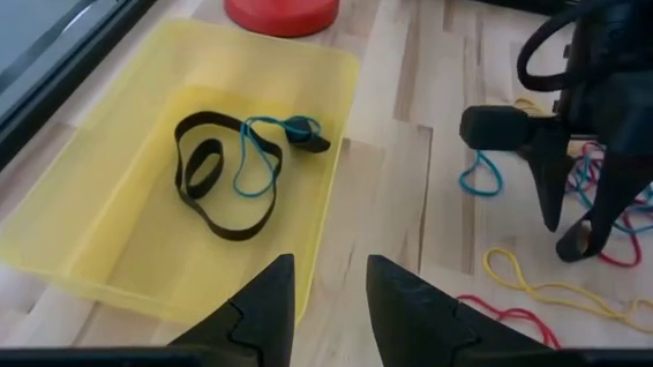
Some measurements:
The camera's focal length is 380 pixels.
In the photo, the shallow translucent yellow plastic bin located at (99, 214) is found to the left of the gripper.
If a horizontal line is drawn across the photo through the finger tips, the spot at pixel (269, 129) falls above it.
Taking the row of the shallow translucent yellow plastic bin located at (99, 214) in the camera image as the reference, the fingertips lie below it.
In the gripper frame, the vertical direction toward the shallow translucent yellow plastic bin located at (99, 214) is down.
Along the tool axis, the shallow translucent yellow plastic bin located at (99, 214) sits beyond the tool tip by 0.182 m.
